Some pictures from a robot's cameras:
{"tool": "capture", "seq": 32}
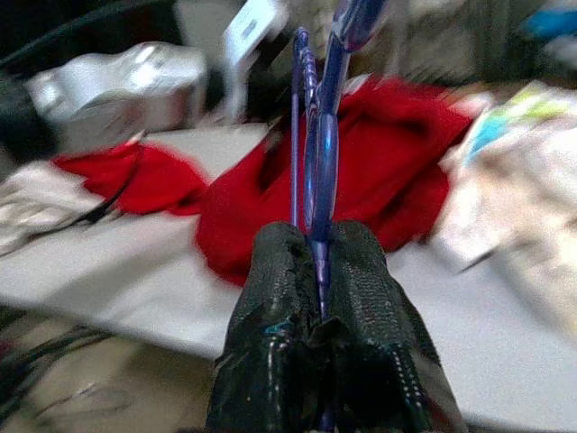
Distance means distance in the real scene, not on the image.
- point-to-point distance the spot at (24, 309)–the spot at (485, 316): 0.433 meters
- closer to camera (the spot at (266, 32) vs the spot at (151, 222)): The spot at (266, 32)
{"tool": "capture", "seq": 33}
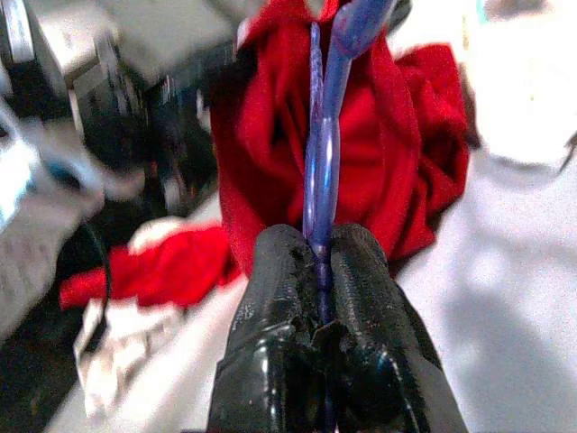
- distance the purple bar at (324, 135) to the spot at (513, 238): 0.136 meters
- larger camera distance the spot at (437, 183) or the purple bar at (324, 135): The spot at (437, 183)
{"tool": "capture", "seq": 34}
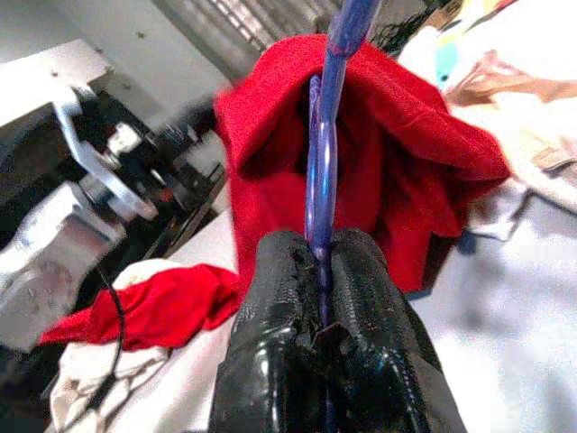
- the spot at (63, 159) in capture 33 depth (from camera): 0.190 meters
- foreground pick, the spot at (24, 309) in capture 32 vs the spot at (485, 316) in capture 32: The spot at (485, 316) in capture 32
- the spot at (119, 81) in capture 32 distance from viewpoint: 0.263 meters
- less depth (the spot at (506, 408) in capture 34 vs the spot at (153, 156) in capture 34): The spot at (506, 408) in capture 34
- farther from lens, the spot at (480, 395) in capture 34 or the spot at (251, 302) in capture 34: The spot at (480, 395) in capture 34
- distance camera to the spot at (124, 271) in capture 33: 0.517 meters
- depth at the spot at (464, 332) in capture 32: 0.244 meters
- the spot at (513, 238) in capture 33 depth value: 0.176 meters
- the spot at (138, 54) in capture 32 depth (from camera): 0.275 meters
